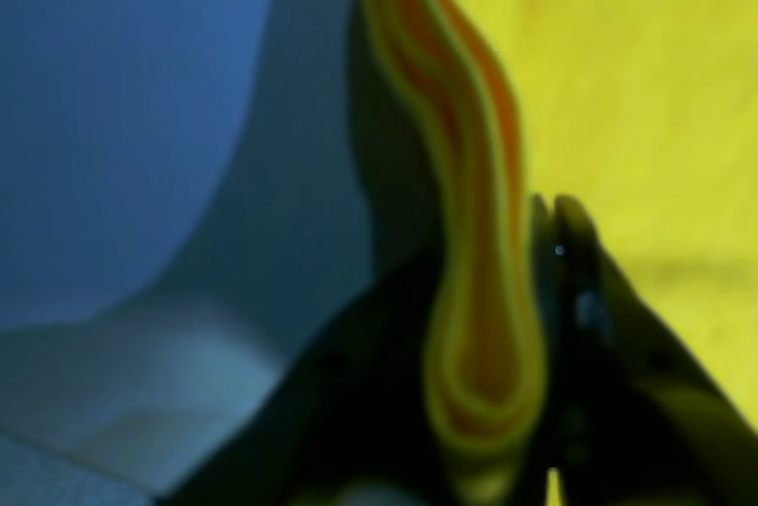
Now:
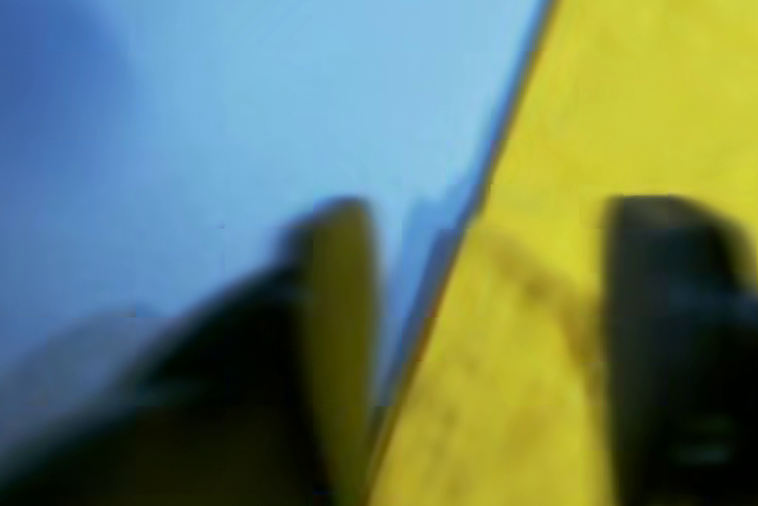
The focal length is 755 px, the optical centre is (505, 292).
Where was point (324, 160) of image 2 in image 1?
out of view
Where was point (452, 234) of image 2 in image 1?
out of view
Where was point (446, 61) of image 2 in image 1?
out of view
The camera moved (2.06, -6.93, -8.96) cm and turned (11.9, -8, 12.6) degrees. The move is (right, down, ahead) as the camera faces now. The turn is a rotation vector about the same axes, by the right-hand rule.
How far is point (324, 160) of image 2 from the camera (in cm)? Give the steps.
In image 1: out of view, so can't triangulate
Estimated depth: about 20.6 cm
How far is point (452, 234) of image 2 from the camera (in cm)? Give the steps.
In image 1: out of view, so can't triangulate
Estimated depth: about 21.2 cm
